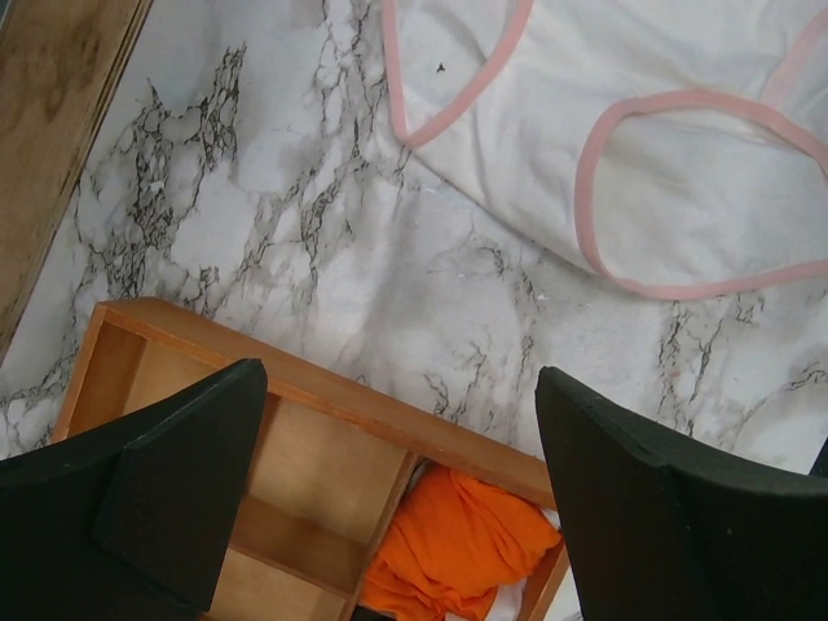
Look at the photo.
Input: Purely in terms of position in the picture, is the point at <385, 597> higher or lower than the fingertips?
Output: lower
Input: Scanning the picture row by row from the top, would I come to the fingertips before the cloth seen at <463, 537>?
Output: yes
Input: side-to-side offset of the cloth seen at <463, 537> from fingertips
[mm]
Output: right by 29 mm
